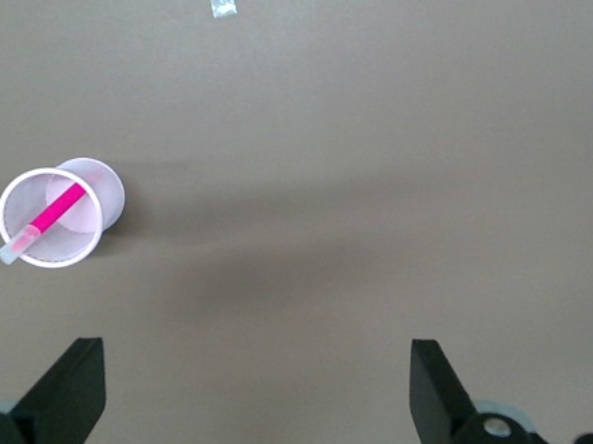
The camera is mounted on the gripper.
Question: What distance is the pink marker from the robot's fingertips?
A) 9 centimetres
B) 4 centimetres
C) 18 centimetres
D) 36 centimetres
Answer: D)

